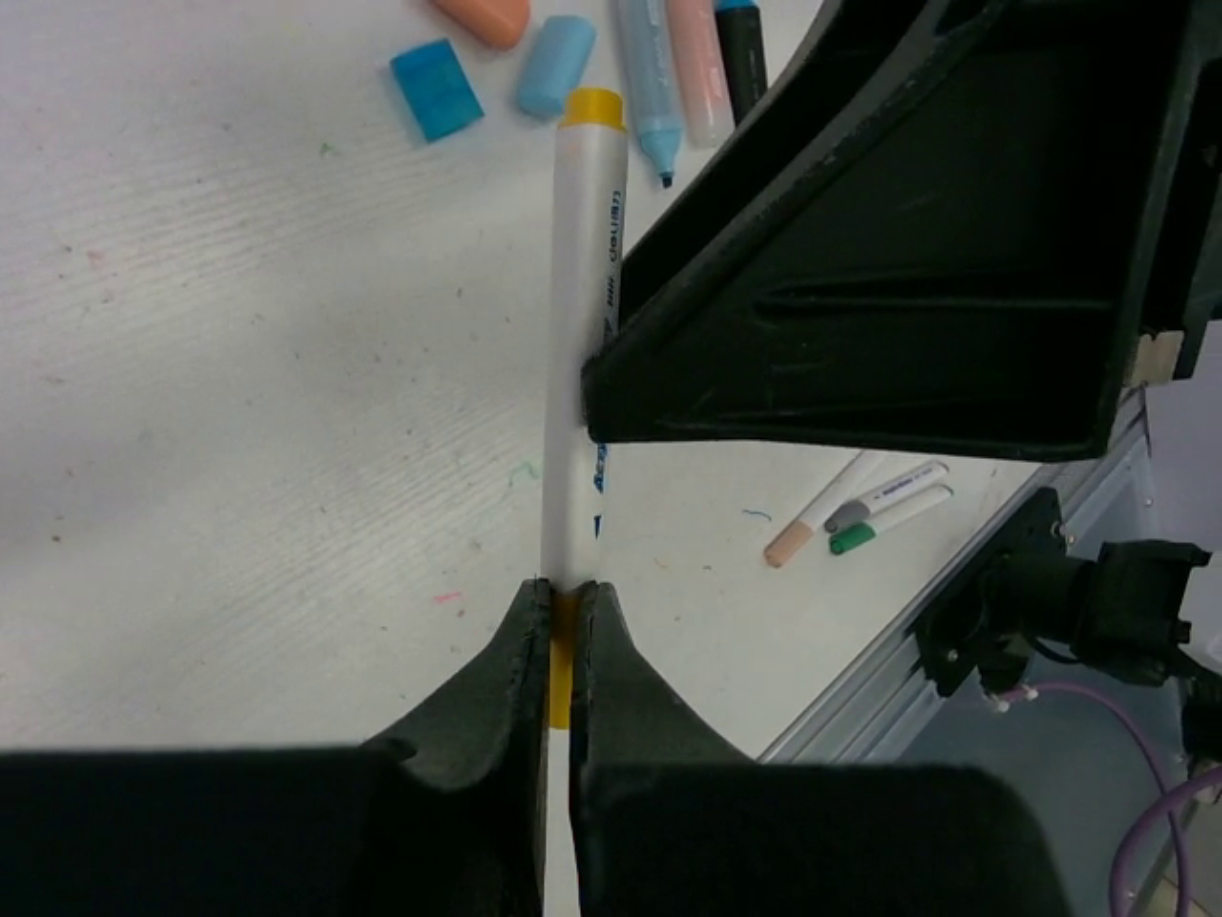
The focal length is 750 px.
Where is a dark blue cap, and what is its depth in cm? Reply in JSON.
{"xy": [430, 77], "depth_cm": 27.7}
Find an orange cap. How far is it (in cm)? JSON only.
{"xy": [503, 33], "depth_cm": 28.9}
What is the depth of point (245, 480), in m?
0.264
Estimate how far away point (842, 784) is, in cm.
3.3
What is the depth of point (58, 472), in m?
0.232
